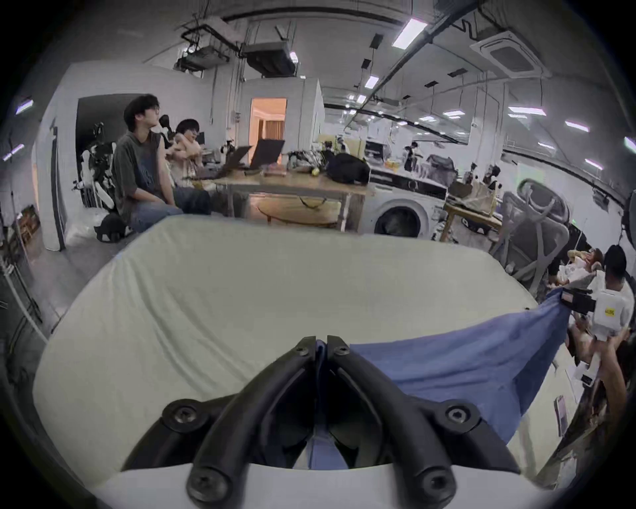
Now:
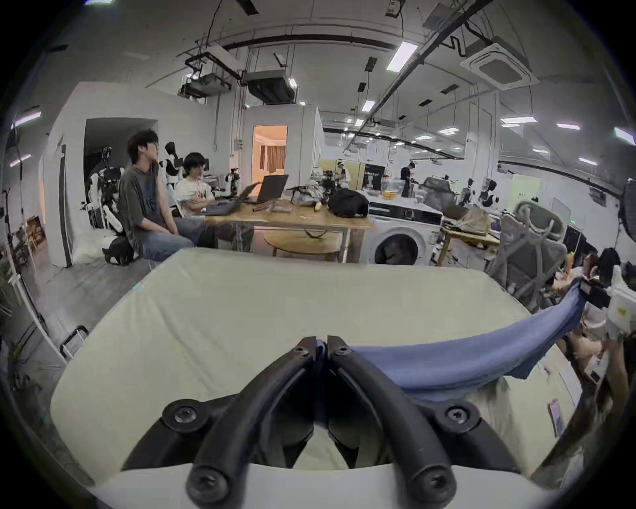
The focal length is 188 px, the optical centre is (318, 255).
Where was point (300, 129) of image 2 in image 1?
[300, 103]
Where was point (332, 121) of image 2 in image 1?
[333, 96]
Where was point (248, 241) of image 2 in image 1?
[240, 208]
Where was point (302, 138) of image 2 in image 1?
[302, 112]
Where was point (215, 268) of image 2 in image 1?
[201, 234]
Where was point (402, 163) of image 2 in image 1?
[404, 143]
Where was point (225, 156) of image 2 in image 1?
[221, 130]
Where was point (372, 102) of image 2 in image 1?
[375, 79]
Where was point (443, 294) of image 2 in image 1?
[448, 270]
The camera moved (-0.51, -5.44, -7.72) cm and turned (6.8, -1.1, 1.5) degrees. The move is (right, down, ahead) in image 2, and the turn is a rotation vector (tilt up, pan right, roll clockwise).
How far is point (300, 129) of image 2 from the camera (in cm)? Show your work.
Same point in image 1: (300, 103)
Lens distortion: too large to triangulate
Depth ≈ 497.1 cm
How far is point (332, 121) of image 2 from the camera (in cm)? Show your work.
Same point in image 1: (333, 96)
Lens distortion: too large to triangulate
Depth ≈ 660.2 cm
